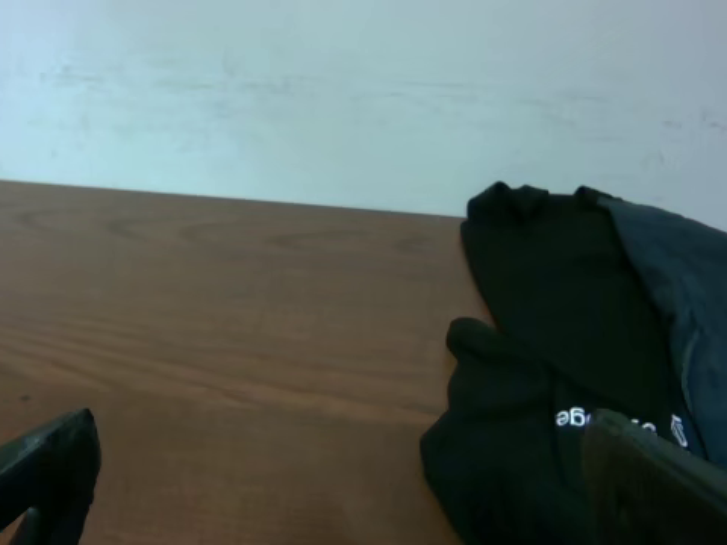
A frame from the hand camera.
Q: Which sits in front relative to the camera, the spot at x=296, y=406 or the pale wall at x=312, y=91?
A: The spot at x=296, y=406.
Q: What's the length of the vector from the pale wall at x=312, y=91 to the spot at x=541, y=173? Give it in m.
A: 0.281 m.
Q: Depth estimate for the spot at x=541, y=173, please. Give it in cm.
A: 58.2 cm.
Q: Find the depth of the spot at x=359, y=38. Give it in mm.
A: 530 mm.
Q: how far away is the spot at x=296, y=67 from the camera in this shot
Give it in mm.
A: 549 mm.
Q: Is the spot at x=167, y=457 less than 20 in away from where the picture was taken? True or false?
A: True.
